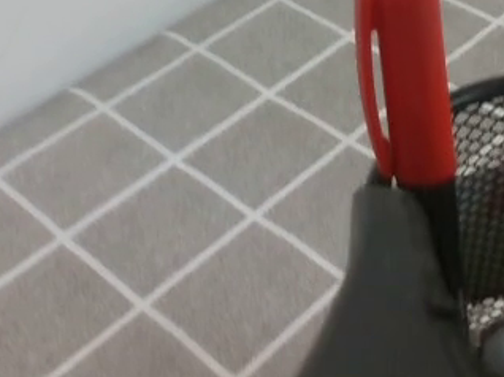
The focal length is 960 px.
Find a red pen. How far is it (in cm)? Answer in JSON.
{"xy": [406, 75], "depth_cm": 18.1}
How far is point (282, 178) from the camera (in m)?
0.331
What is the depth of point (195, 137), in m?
0.351
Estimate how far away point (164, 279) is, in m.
0.300
